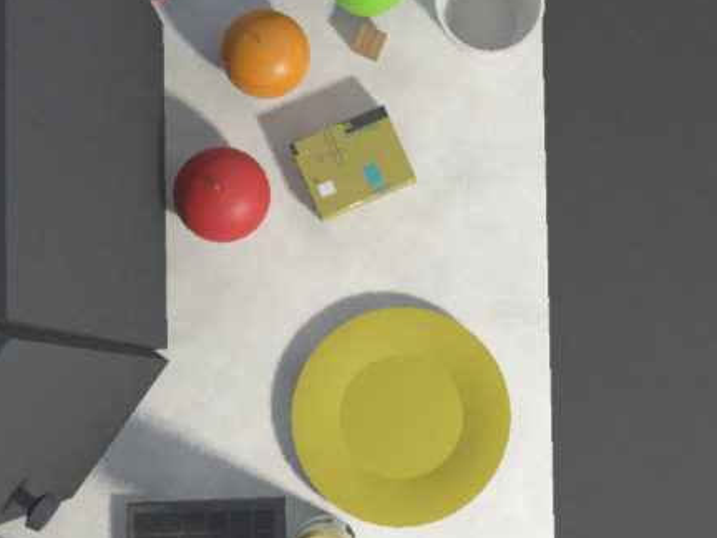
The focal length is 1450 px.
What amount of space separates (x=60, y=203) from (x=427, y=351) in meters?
0.49

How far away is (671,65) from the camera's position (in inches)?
76.27

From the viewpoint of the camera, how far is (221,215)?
1194 mm

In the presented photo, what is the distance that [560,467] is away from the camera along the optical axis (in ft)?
6.22

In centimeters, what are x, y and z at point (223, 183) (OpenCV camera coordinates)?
(-10.9, -6.9, 119.2)

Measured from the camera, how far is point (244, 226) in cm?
120.8

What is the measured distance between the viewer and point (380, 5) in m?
1.23

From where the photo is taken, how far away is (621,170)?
1926 millimetres

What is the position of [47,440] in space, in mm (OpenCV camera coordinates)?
(-199, 110, 960)

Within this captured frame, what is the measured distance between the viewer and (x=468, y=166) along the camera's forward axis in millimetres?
1267

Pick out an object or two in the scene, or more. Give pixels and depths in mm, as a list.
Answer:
- plate (400,417): 1245 mm
- block (369,42): 1253 mm

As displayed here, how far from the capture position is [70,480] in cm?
116.8
